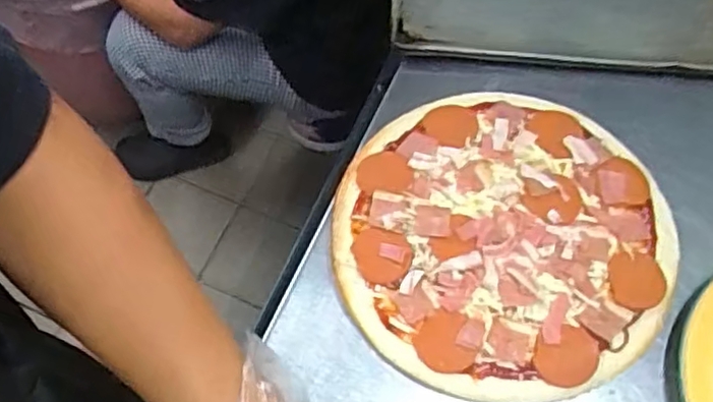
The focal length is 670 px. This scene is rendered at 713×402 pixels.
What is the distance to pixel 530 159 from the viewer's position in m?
0.57

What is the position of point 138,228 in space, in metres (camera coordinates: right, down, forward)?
(-0.114, 0.014, 0.345)

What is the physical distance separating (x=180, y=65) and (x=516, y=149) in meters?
0.77

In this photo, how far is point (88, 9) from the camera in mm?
1188

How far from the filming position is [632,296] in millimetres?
523

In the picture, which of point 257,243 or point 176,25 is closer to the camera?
point 176,25

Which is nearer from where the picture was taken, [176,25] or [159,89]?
[176,25]

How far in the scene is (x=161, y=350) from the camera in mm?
345

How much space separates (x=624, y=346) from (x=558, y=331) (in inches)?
1.94

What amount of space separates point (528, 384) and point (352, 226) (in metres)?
0.18

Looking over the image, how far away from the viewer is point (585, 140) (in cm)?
58.8

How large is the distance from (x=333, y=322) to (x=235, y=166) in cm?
112.0

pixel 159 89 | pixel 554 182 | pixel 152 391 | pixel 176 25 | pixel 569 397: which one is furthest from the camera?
pixel 159 89

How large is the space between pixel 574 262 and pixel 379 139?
185mm

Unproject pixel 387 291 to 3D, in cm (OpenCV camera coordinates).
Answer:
(2.3, 7.0, 51.8)

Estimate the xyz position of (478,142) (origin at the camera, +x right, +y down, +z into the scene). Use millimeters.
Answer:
(101, -48, 575)

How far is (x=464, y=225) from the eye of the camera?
0.53 m

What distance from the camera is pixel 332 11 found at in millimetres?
1157

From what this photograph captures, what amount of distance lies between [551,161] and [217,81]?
30.56 inches

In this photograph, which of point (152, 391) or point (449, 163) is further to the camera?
point (449, 163)

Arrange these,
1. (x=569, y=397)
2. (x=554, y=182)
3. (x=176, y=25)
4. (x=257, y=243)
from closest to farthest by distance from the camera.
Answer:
(x=569, y=397), (x=554, y=182), (x=176, y=25), (x=257, y=243)

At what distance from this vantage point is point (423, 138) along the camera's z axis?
22.73 inches

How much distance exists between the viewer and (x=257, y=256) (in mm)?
1559
